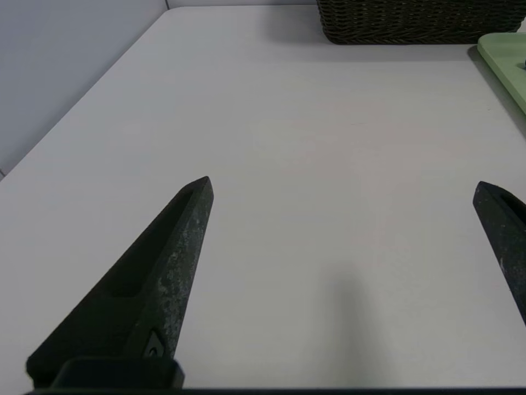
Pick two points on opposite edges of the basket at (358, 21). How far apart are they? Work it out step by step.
Actual size ≈ 23.5 cm
Edge pixels: (321, 22), (521, 22)
Size in pixels = 521 - 321 = 200 px
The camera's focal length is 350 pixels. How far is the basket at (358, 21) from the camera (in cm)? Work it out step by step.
Depth = focal length * actual size / size in pixels = 350 * 23.5 / 200 = 41.1 cm
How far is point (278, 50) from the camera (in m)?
0.425
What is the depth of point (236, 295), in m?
0.192
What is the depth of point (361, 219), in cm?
22.9
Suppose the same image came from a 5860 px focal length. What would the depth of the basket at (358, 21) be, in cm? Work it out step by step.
Depth = focal length * actual size / size in pixels = 5860 * 23.5 / 200 = 688.5 cm
